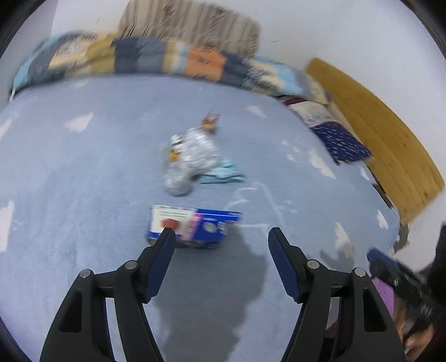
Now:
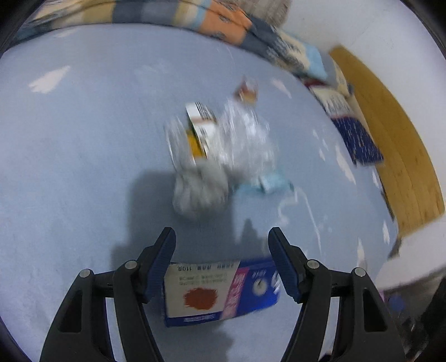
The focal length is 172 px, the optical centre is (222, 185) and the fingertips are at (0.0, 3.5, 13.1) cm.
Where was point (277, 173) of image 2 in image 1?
[229, 167]
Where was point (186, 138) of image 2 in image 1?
[171, 155]
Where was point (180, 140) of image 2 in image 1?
[166, 156]
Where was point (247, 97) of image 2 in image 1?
[206, 125]
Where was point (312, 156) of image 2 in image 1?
[276, 159]
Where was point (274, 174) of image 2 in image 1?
[225, 168]
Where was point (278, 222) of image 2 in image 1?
[236, 200]
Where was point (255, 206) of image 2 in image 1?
[216, 190]
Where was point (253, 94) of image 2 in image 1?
[211, 122]
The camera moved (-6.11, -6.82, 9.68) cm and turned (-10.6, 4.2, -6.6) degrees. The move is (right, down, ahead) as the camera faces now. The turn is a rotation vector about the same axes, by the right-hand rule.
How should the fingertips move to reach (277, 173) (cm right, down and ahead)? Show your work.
In image 1: (229, 167)
Lens distortion: small
Without the rotation = (229, 167) rotated by (10.6, -4.2, 6.6) degrees = (220, 134)
Parallax in x = 220 - 277 = -57 px
Pixels from centre = 220 - 222 = -2 px
Depth = (focal length * move right - pixels from centre * move ahead) / parallax = (172 * (-6.11) - (-2) * 9.68) / (-57) = (-1050.92 - (-19.36)) / (-57) = -1031.56 / (-57) = 18.1 cm
Right of the camera ≈ 6.1 cm
Down from the camera ≈ -1.3 cm
Offset = (right, down, depth) - fingertips = (6.1, -1.3, 18.1) - (0.0, 3.5, 13.1) = (6.1, -4.8, 5.0) cm
Between the fingers? no
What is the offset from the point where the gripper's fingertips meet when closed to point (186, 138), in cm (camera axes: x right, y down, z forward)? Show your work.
In image 1: (171, 155)
Lens distortion: small
Without the rotation = (171, 155) rotated by (10.6, -4.2, 6.6) degrees = (160, 112)
Parallax in x = 160 - 186 = -26 px
Pixels from centre = 160 - 222 = -62 px
Depth = (focal length * move right - pixels from centre * move ahead) / parallax = (172 * (-6.11) - (-62) * 9.68) / (-26) = (-1050.92 - (-600.16)) / (-26) = -450.76 / (-26) = 17.3 cm
Right of the camera ≈ -3.8 cm
Down from the camera ≈ -4.9 cm
Offset = (right, down, depth) - fingertips = (-3.8, -4.9, 17.3) - (0.0, 3.5, 13.1) = (-3.8, -8.4, 4.2) cm
Between the fingers? no
